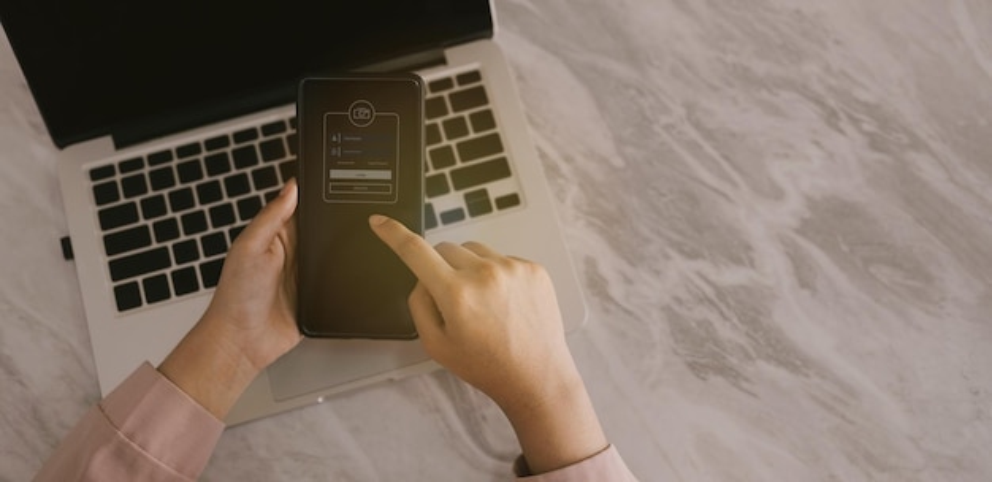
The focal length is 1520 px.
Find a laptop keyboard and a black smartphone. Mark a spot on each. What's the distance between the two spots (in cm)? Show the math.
Laptop keyboard: pixel (251, 170), depth ≈ 97.6 cm
Black smartphone: pixel (344, 202), depth ≈ 92.6 cm
Gap in the image plane ≈ 6.9 cm
Depth gap = 97.6 - 92.6 = 5.0 cm
Distance = sqrt(gap in the image plane^2 + depth gap^2) = sqrt(6.9^2 + 5.0^2) = 8.5 cm
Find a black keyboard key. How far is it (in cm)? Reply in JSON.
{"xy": [140, 263], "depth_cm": 96.5}
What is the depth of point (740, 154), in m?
1.008
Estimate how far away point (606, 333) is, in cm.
98.8
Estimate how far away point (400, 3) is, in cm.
95.4
